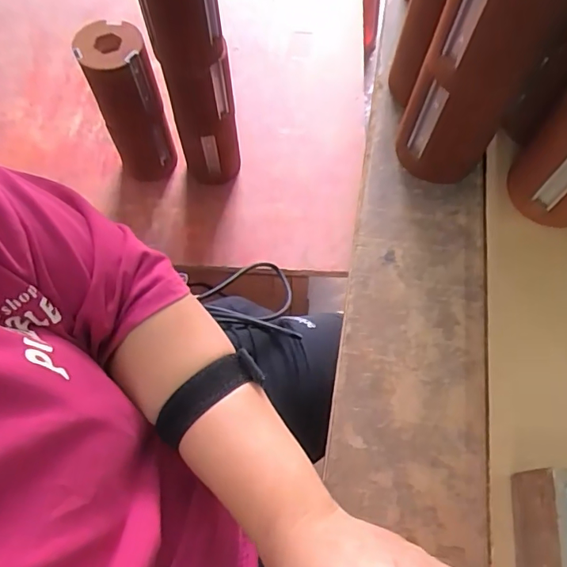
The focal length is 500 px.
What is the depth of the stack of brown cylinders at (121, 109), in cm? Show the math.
Opposite edges: (97, 20), (166, 178)
True size ≈ 22.9 cm
Size in pixels = √((166 - 97)² + (178 - 20)²) = 172 px
Distance = focal length × true size / size in pixels = 500 × 22.9 / 172 = 66.6 cm
